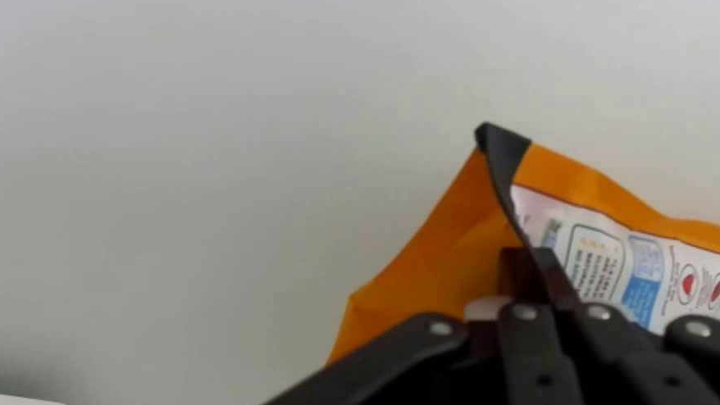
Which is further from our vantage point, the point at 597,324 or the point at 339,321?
the point at 339,321

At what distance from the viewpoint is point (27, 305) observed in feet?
0.784

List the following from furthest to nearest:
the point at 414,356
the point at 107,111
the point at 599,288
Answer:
the point at 107,111, the point at 599,288, the point at 414,356

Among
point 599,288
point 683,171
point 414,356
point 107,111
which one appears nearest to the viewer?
point 414,356

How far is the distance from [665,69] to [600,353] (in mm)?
155

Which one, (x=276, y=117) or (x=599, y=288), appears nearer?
(x=599, y=288)

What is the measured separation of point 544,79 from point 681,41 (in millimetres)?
53

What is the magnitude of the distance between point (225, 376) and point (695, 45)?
0.231m

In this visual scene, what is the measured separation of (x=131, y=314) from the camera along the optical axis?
24.4cm

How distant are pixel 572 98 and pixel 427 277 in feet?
0.325

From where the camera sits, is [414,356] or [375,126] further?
[375,126]

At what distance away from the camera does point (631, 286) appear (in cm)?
17.7

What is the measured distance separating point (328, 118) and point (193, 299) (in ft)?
0.301

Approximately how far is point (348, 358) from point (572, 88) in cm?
15.5

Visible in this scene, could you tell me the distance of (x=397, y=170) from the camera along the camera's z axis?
22.8cm

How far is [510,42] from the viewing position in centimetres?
21.1

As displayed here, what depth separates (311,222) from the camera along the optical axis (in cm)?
23.4

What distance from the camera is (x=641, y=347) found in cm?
10.6

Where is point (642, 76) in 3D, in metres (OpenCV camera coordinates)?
(0.107, -0.048, 0.221)

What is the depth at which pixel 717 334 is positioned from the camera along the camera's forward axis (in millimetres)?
111

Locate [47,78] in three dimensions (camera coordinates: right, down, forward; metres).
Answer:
(-0.100, -0.040, 0.205)

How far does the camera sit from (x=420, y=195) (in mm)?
233

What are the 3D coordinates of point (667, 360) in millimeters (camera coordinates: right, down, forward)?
(52, 27, 98)
